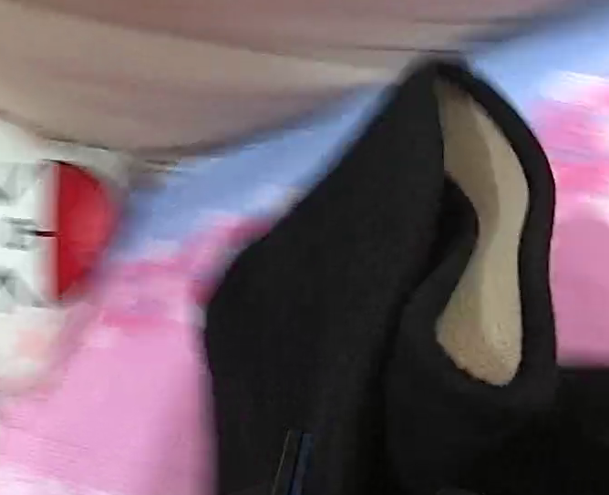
Question: If you measured straight from the spot at pixel (435, 44) to the spot at pixel (167, 3) with a ruler, what would you get?
Answer: My estimate is 9.1 inches.

Question: If you measured straight from the spot at pixel (13, 135) to the spot at pixel (316, 164) with a ruler, what would you get?
Answer: My estimate is 17.4 inches.

Question: If you measured straight from the spot at pixel (321, 45) to the spot at pixel (21, 4) with a ruler, what would you get?
Answer: My estimate is 11.4 inches.

Question: Measured from the camera, is the spot at pixel (21, 4) farther than the spot at pixel (267, 127)? Reply YES or NO.
Answer: NO

Question: How far into the scene is the spot at pixel (167, 3), counting from the camera?
Answer: Estimated at 16.9 inches.

Question: Tell me if the spot at pixel (13, 135) is farther away than the spot at pixel (321, 45). Reply YES or NO.
Answer: YES

